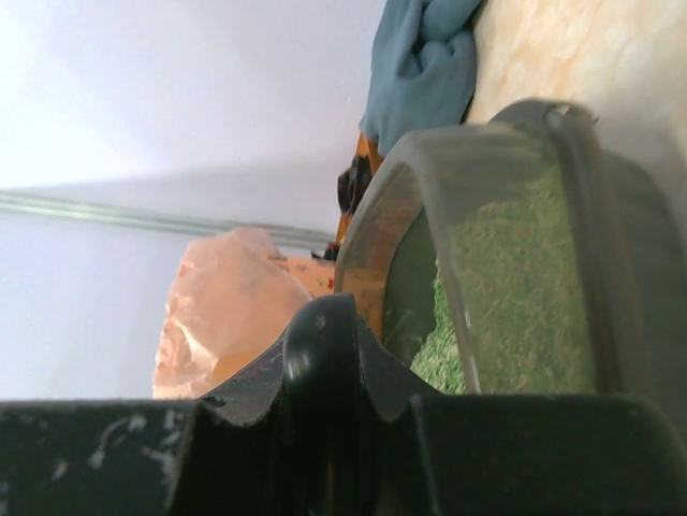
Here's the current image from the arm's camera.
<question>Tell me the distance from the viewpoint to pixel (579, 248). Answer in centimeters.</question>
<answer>14.1 cm</answer>
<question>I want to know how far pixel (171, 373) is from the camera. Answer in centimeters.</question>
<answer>32.4 cm</answer>
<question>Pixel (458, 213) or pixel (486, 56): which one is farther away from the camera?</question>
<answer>Pixel (486, 56)</answer>
